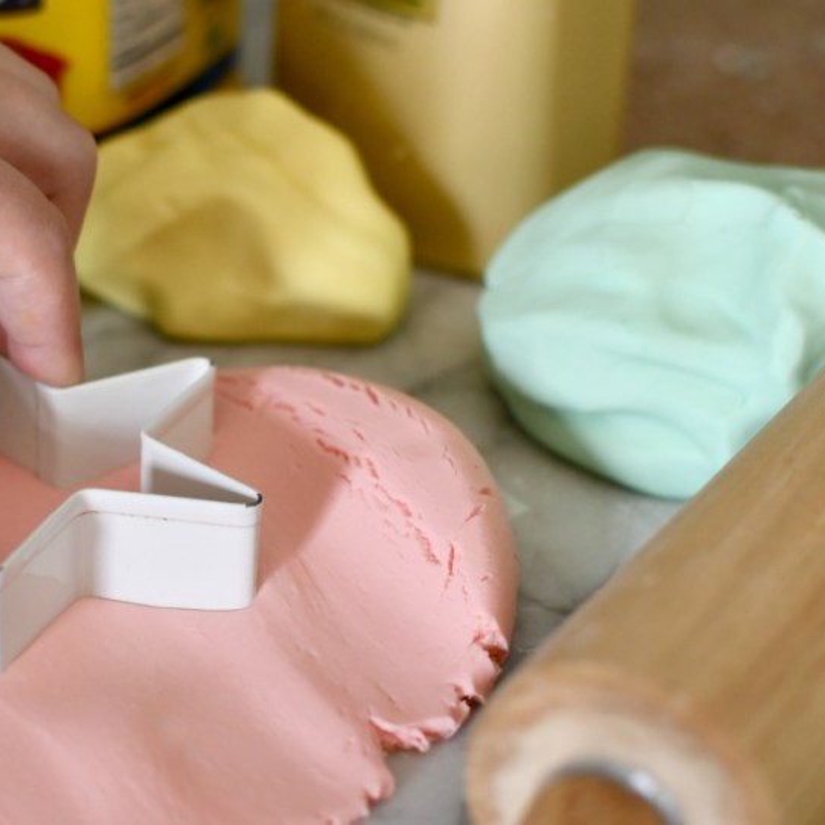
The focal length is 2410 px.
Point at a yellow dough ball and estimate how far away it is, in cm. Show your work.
Location: (243, 229)
Edge pixels: (95, 193), (410, 266)
Apparent span = √((410 - 95)² + (266 - 193)²) = 323 px
Physical span ≈ 6.7 cm
Depth = focal length · physical span / apparent span = 2410 · 6.7 / 323 = 50.0 cm
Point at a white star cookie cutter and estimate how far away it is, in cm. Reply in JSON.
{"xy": [92, 522], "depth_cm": 40.5}
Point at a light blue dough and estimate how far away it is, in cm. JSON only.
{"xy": [678, 307], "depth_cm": 45.8}
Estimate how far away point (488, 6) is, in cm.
52.3
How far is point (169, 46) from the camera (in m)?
0.564
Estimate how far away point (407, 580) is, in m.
0.419
